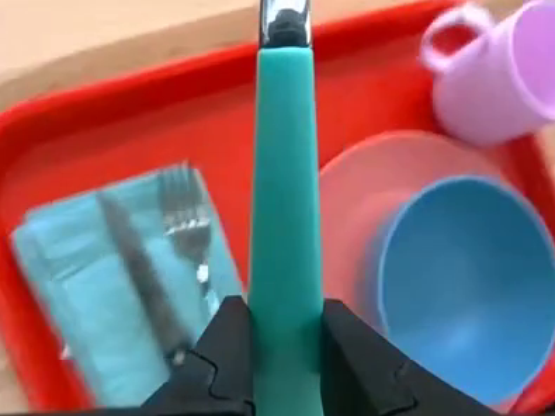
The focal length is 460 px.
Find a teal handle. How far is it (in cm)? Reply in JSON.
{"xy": [285, 200], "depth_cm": 9.8}
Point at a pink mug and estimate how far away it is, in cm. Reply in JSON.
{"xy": [513, 70], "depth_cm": 29.9}
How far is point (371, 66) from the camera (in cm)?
37.3
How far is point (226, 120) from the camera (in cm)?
33.3
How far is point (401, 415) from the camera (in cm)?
6.0
